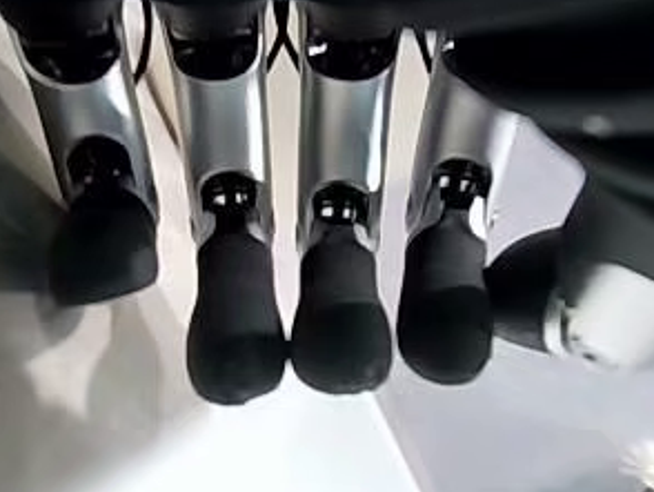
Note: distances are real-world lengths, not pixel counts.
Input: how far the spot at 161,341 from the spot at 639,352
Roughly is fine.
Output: 9 cm
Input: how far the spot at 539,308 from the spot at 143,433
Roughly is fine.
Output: 7 cm
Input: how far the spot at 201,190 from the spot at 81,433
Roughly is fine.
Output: 5 cm
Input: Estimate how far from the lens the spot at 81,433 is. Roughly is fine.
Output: 10 cm
